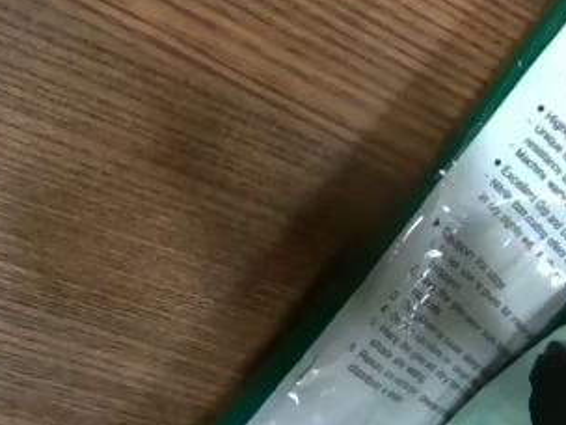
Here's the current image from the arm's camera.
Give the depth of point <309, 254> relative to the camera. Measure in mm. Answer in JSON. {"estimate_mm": 146}
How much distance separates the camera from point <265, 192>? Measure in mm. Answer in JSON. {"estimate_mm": 139}
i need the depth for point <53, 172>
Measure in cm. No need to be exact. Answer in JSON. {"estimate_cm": 12}
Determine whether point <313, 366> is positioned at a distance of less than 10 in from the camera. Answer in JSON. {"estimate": true}
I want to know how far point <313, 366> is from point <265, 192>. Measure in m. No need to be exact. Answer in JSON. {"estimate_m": 0.05}
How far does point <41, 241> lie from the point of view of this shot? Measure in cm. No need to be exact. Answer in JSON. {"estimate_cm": 13}
